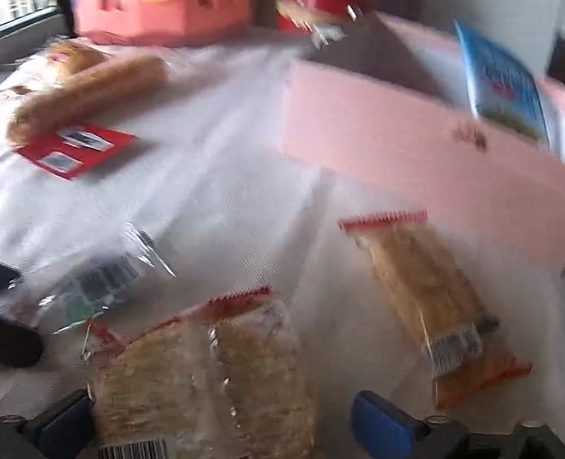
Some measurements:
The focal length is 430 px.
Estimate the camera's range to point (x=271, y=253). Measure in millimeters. 210 mm
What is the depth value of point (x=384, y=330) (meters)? 0.182 m
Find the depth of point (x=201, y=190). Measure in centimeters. 24.5 cm
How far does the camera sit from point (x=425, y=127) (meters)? 0.218 m
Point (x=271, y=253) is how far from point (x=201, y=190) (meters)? 0.064 m
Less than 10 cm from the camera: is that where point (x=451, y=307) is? no
